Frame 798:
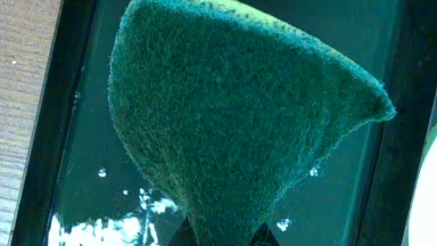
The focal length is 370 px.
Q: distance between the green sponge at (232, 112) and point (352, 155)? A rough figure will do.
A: 7 inches
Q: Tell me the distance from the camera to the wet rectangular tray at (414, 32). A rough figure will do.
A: 8 inches
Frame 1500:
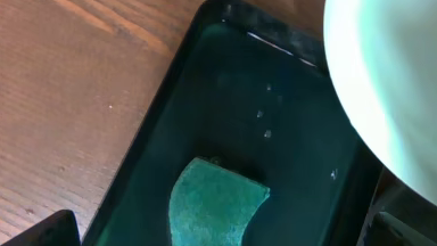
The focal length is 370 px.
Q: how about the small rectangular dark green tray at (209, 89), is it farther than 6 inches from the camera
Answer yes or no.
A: Yes
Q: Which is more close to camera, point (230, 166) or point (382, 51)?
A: Point (382, 51)
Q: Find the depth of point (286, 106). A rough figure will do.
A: 13 inches
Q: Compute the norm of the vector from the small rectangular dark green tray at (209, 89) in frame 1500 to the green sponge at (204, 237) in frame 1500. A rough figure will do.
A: 5 inches
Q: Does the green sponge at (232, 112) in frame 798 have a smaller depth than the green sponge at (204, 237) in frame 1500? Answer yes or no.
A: Yes
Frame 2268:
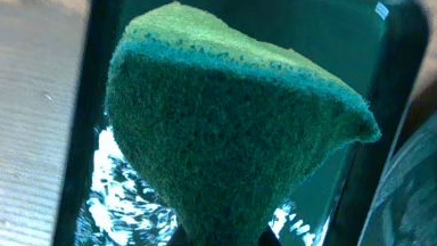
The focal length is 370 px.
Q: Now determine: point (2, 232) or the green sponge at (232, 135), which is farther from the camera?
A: Point (2, 232)
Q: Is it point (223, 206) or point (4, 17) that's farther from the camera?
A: Point (4, 17)
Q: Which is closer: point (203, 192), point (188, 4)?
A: Point (203, 192)
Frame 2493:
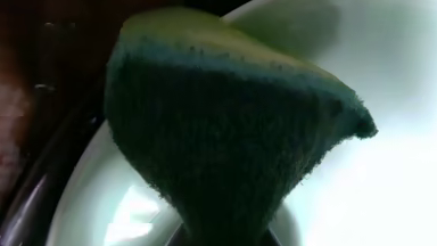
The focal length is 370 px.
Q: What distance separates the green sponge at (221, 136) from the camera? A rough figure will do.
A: 3 inches
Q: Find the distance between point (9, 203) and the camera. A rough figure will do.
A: 4 inches
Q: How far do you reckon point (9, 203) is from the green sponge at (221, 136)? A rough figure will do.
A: 3 inches
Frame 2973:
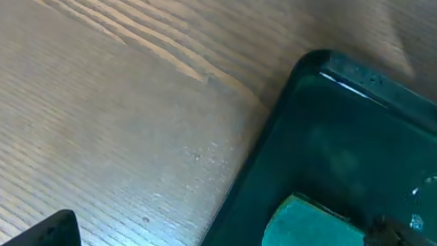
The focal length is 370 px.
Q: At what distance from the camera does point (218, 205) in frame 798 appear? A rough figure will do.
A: 3 inches
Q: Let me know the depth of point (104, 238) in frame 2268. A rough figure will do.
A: 11 inches
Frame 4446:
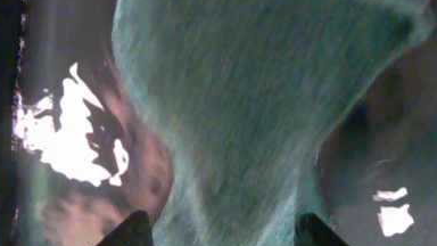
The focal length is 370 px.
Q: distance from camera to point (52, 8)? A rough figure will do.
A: 4 inches
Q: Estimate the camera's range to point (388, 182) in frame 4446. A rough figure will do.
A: 4 inches
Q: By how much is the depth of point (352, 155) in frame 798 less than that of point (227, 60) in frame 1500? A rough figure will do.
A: 4 inches
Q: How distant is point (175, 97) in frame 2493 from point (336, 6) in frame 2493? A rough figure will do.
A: 2 inches
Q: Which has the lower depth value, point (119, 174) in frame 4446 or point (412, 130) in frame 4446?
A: Point (412, 130) in frame 4446
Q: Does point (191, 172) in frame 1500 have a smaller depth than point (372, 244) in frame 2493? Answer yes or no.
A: No
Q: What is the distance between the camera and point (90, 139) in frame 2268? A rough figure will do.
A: 10 inches
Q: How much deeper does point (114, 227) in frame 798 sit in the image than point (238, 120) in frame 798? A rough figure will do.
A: 5 inches
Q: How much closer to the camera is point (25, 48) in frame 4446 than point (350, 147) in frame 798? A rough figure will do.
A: 4 inches
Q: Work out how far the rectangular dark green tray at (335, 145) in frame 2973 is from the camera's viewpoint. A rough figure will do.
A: 12 inches
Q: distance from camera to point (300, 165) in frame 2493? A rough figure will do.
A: 3 inches
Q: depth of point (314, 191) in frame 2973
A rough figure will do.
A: 12 inches
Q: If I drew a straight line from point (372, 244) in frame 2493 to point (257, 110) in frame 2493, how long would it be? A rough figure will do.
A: 4 inches
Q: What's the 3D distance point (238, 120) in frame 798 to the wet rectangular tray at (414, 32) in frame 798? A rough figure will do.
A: 7 inches
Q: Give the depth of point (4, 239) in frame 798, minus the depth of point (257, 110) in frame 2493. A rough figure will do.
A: 5 inches
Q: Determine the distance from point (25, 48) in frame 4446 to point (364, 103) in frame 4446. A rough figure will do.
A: 4 inches
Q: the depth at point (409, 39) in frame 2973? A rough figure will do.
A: 12 inches
